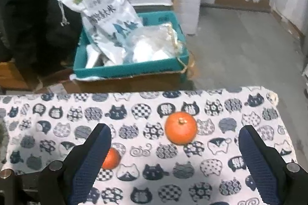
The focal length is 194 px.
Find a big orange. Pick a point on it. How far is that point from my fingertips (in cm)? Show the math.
Where the fingertips would meet: pixel (176, 130), depth ≈ 12.9 cm
Big orange: pixel (180, 127), depth ≈ 33.9 cm
Ahead = object depth − fingertip depth = 33.9 − 12.9 = 21.0 cm
Right of the fingertips ≈ 1.0 cm
Down from the fingertips ≈ 5.4 cm
Straight-line distance = √(ahead² + right² + down²) = √(21.0² + 1.0² + 5.4²) = 21.7 cm
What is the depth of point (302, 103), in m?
0.89
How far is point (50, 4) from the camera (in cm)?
55.6
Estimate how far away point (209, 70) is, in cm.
106.4
